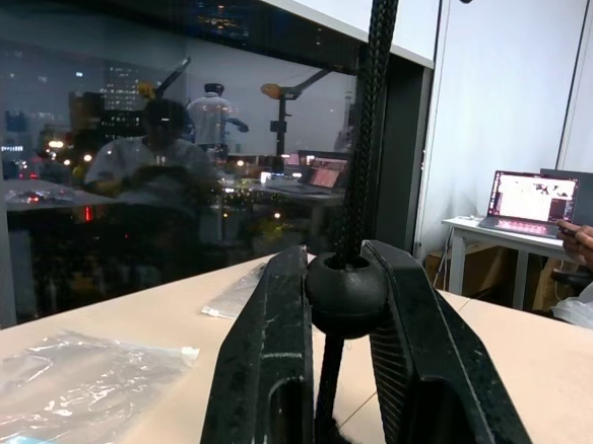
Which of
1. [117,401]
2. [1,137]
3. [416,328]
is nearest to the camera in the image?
[416,328]

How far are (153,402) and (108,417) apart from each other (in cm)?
3.7

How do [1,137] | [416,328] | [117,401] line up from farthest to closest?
[1,137], [117,401], [416,328]

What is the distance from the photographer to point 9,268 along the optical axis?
750 mm

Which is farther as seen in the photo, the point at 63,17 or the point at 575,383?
the point at 63,17

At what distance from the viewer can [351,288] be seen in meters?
0.076

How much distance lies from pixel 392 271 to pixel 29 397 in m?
0.389

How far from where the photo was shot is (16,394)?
344 millimetres

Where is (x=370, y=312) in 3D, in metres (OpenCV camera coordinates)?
(0.014, 0.017, 0.075)

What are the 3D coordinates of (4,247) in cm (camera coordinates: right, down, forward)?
(-54.8, 4.9, 74.7)

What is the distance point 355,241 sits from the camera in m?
0.087

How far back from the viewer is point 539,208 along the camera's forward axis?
1.562 m

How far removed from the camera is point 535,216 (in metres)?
1.566

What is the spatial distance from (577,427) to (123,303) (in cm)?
53.5

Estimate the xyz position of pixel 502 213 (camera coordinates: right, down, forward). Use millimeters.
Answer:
(826, -34, 1619)

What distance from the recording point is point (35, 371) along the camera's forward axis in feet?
1.242

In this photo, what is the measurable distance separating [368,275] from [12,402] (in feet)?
1.272

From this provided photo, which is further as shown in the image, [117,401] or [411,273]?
[117,401]

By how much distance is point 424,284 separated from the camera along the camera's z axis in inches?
3.10

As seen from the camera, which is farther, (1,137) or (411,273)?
(1,137)

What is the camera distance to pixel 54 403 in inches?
13.42

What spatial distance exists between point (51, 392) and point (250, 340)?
14.96 inches
